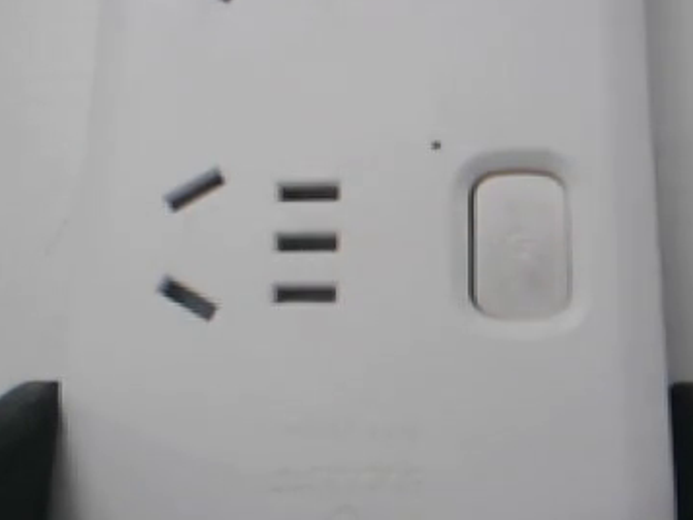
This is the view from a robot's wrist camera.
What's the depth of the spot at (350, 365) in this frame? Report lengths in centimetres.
Somewhere near 10.8 centimetres.
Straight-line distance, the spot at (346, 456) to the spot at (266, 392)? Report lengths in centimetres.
Straight line: 1.1 centimetres.
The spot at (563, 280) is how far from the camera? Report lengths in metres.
The depth is 0.108 metres.
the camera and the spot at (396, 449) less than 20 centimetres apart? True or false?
True.
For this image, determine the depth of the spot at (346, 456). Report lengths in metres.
The camera is 0.106 metres from the spot at (346, 456).
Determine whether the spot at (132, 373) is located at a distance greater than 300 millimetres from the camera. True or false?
False.
